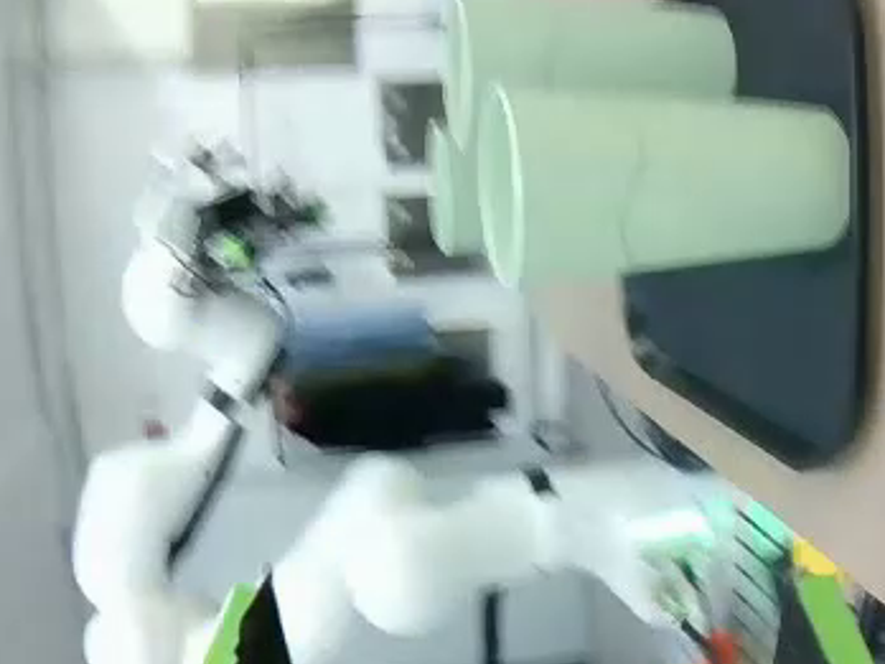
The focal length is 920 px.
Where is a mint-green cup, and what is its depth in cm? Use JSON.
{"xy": [601, 184], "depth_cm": 36.6}
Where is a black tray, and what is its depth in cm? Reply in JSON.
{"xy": [759, 342], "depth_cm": 50.8}
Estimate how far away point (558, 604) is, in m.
4.546
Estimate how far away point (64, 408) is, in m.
3.960
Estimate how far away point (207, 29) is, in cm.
397.3
